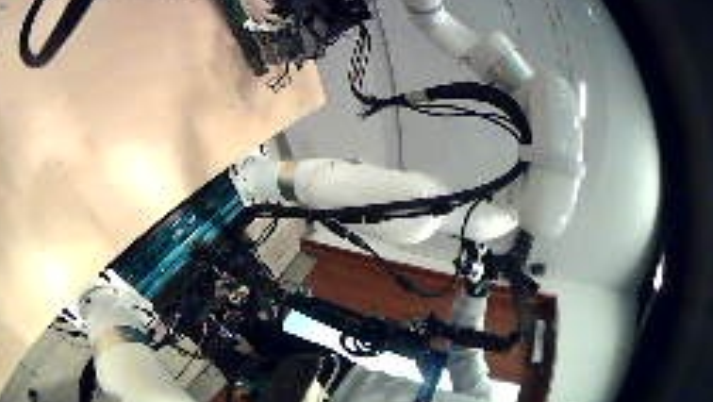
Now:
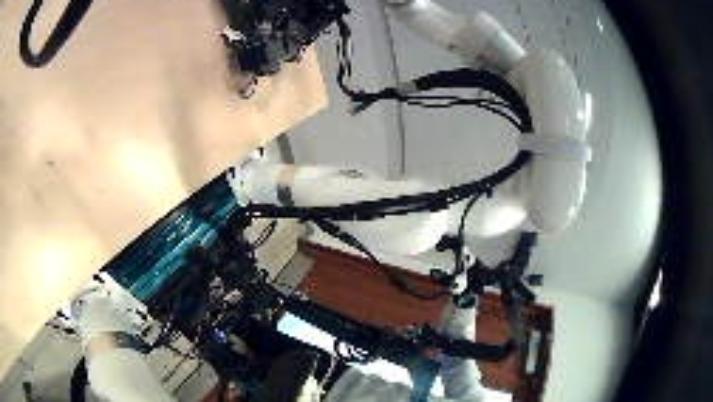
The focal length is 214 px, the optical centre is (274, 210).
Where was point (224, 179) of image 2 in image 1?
[227, 177]
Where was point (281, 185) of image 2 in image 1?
[283, 182]
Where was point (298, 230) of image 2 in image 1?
[300, 229]
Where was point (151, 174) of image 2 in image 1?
[154, 173]
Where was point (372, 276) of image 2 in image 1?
[376, 272]
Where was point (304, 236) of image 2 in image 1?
[306, 235]
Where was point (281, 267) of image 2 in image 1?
[285, 265]
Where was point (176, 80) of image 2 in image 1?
[177, 81]
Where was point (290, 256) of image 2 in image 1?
[293, 254]
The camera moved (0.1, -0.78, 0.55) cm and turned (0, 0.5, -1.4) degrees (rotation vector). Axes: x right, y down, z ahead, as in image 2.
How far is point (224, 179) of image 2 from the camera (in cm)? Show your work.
Match in image 1: (227, 177)
Lens distortion: small
Corrected for the turn = (227, 177) rotated by (0, -0.5, 1.4) degrees = (226, 176)
Disparity in y = 176 - 179 = -3 px, too small to triangulate
Depth by eye ≈ 48.4 cm
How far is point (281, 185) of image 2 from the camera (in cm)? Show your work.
Match in image 1: (283, 182)
Lens distortion: small
Corrected for the turn = (283, 182) rotated by (0, -0.5, 1.4) degrees = (282, 182)
Disparity in y = 182 - 185 = -3 px, too small to triangulate
Depth by eye ≈ 43.7 cm
